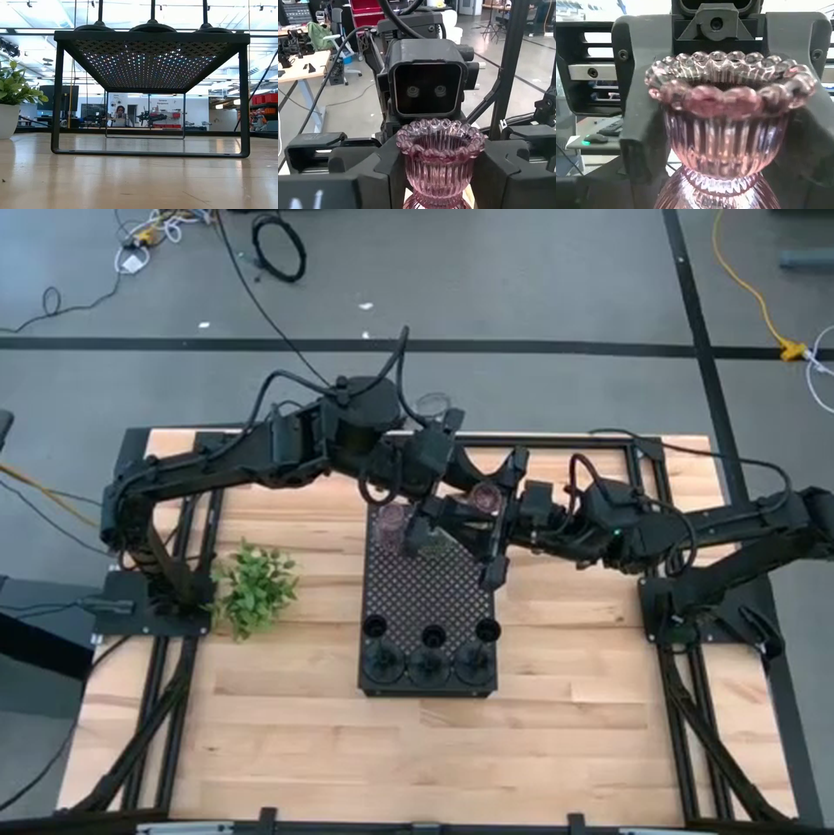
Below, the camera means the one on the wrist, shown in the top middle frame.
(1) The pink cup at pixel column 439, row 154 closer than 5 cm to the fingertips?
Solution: Yes.
